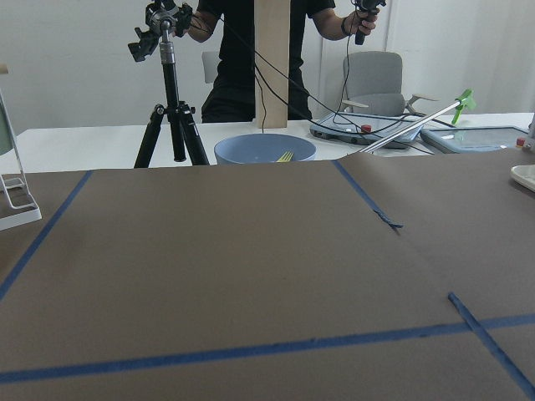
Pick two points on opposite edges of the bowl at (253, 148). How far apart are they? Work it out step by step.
True size ≈ 19.5 cm
Edges: (214, 149), (314, 146)
Size in pixels = √((314 − 214)² + (149 − 146)²) = 100 px
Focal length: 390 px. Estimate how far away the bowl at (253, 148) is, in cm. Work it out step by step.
Depth = focal length × true size / size in pixels = 390 × 19.5 / 100 = 76.0 cm
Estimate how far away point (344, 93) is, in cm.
234.0
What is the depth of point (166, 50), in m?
0.627
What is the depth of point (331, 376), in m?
0.272
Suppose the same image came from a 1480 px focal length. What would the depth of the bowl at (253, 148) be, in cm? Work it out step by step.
Depth = focal length × true size / size in pixels = 1480 × 19.5 / 100 = 288.6 cm
